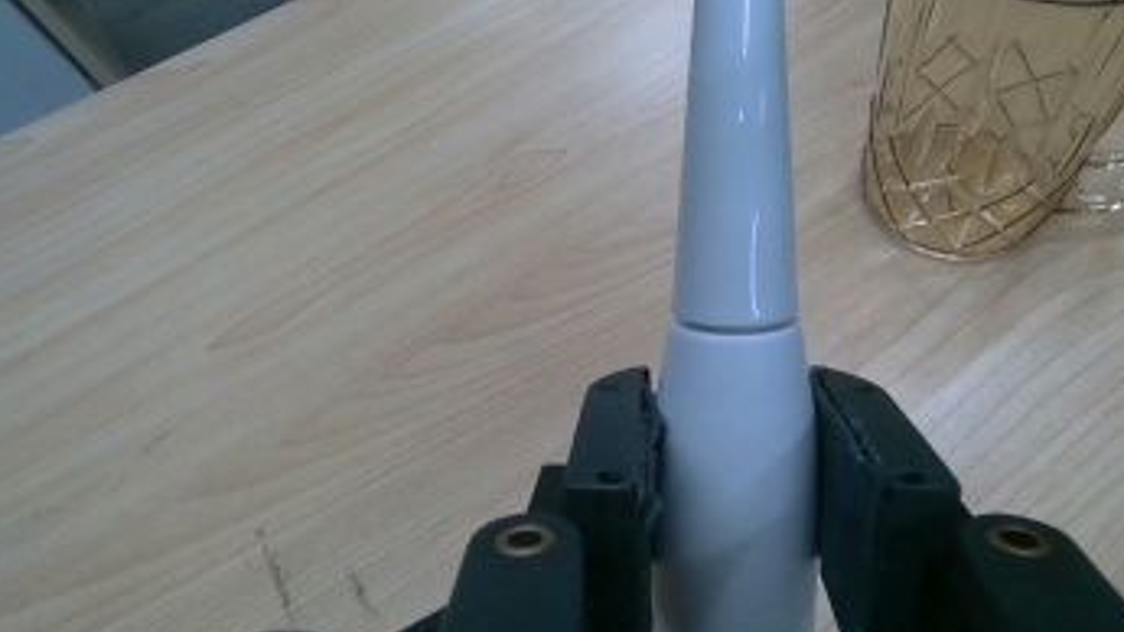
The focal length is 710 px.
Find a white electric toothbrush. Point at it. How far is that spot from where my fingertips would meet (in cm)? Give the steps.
Where the fingertips would meet: pixel (718, 434), depth ~ 11.4 cm
White electric toothbrush: pixel (737, 571), depth ~ 9.4 cm
Forward = object depth - fingertip depth = 9.4 - 11.4 = -2.0 cm
Right of the fingertips ~ 0.1 cm
Down from the fingertips ~ 1.7 cm
Total distance = sqrt(forward**2 + right**2 + down**2) = sqrt((-2.0)**2 + 0.1**2 + 1.7**2) = 2.6 cm
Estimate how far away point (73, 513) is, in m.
0.235
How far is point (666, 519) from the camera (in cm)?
9.7
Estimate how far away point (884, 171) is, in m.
0.242
